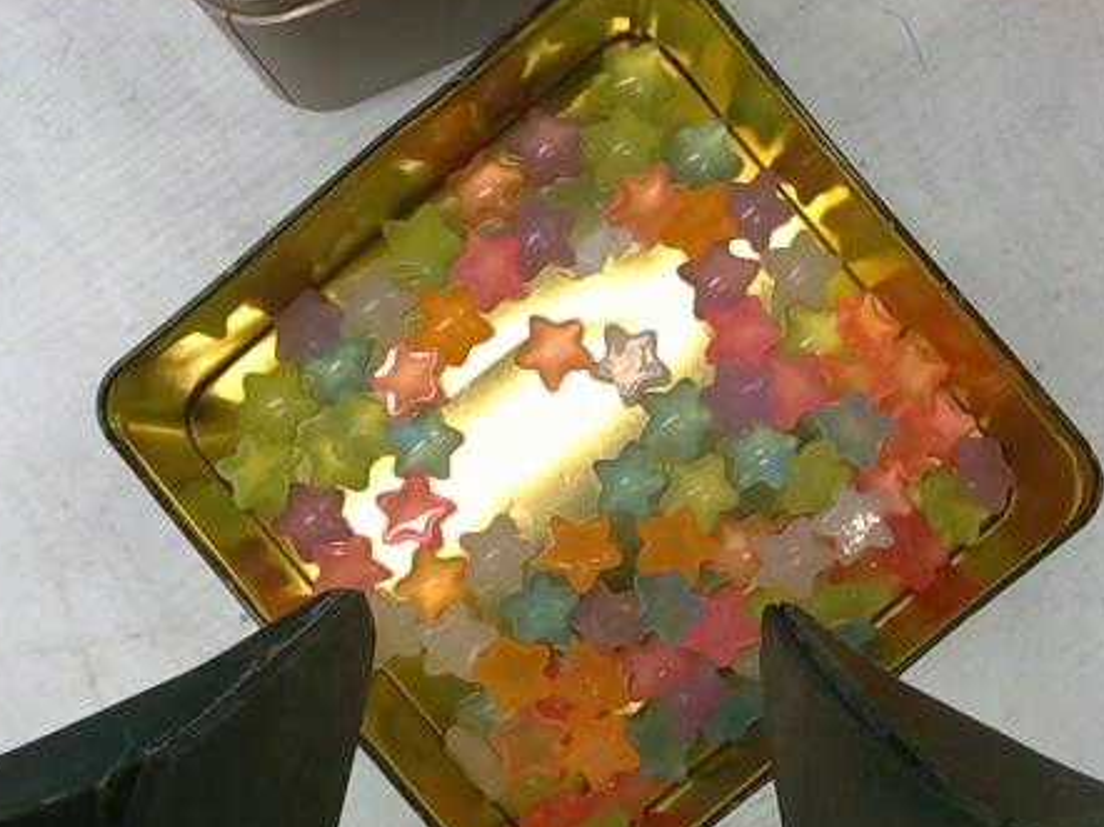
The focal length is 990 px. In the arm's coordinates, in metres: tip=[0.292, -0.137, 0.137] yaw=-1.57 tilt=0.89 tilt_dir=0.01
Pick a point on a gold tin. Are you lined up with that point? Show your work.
Gold tin: pixel (168, 403)
Where the gripper would land if lowered straight down: (582, 575)
Offset right in the picture ≈ -0.105 m
Offset up in the picture ≈ 0.043 m
Picture right, in the arm's axes = (cos(yaw), sin(yaw)) = (cos(-1.57), sin(-1.57)) = (0.001, -1.000)
Picture up, in the arm's axes = (-sin(yaw), cos(yaw)) = (1.000, 0.001)
Move = offset right × picture right + offset up × picture up = -0.105 × (0.001, -1.000) + 0.043 × (1.000, 0.001) = (0.043, 0.105) m
New position = tip + move = (0.292, -0.137) + (0.043, 0.105) = (0.335, -0.032) m
Distance to move = √(0.043² + 0.105²) = 0.113 m
Lined up (within 0.02 m)? 0.113 ≥ 0.02, so no
